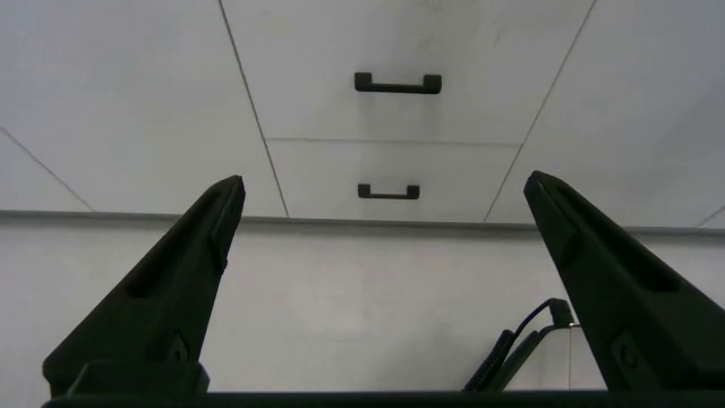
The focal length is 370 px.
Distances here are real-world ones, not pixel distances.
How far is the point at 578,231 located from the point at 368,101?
40.5 centimetres

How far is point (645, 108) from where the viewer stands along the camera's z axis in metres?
0.471

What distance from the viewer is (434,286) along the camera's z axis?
0.740 metres

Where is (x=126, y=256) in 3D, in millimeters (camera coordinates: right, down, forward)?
(-495, 102, 785)

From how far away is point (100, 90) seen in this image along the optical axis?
48.8 centimetres

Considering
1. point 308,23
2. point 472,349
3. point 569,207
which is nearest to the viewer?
point 569,207

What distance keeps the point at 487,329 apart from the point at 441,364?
0.112 m

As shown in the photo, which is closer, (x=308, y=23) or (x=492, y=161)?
(x=308, y=23)

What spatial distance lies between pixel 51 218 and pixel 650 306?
3.527 ft

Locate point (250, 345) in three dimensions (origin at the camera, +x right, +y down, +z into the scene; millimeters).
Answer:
(-199, 248, 676)

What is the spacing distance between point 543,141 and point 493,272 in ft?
1.069

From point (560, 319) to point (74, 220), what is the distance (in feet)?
3.220

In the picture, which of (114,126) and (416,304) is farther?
(416,304)

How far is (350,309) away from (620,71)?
554 mm

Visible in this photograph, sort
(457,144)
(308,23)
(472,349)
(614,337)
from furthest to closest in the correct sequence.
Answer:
(472,349) → (457,144) → (308,23) → (614,337)

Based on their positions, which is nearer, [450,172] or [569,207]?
[569,207]

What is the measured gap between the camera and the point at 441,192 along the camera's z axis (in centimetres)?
62.6

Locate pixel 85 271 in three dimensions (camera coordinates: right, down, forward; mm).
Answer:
(-569, 131, 769)

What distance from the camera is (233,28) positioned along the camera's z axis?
410 mm

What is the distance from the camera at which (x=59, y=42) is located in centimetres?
43.6

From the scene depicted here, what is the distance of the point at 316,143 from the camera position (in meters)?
0.545

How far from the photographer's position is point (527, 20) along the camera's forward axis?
0.389 metres

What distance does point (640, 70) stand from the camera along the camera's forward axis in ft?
1.410
